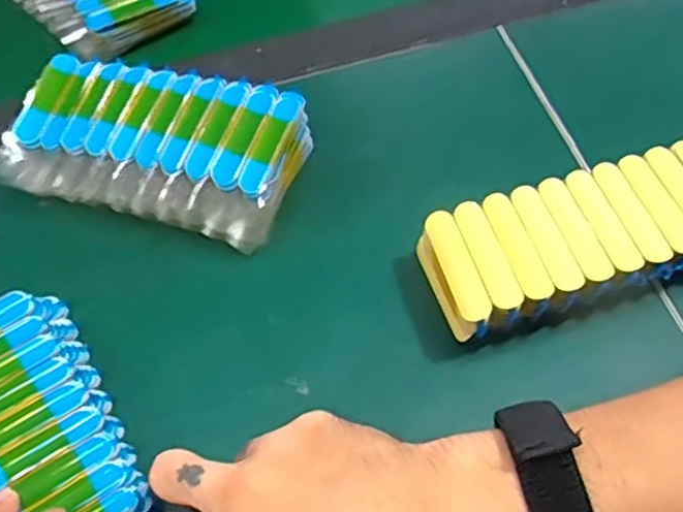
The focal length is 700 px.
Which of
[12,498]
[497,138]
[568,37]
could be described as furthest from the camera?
[568,37]

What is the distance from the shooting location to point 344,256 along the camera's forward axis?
38.9cm

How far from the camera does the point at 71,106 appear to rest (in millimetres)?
418

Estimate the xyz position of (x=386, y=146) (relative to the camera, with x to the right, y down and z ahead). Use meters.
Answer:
(0.029, -0.066, 0.431)

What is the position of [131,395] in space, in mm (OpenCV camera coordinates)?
(-104, 70, 352)

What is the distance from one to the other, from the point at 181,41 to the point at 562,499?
1579mm

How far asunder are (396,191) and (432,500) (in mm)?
220

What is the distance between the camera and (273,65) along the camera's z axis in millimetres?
463

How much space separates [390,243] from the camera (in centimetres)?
39.2

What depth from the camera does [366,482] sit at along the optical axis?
243 millimetres

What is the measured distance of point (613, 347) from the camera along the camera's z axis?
349mm

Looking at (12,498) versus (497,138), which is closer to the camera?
(12,498)

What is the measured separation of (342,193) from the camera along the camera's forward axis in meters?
0.412

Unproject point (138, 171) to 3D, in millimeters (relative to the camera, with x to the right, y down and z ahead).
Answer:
(-108, -44, 390)

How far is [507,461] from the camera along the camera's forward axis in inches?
9.15

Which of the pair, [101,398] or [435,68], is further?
[435,68]

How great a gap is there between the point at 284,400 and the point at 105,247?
13.6 centimetres

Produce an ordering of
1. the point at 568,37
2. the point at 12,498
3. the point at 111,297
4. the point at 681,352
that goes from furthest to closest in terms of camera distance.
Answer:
the point at 568,37, the point at 111,297, the point at 681,352, the point at 12,498

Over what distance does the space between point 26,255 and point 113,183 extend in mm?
63

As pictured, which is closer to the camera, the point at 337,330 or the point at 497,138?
the point at 337,330

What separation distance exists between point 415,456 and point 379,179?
21.0cm

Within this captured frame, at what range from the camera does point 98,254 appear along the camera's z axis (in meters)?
0.395

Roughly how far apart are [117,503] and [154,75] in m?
0.237
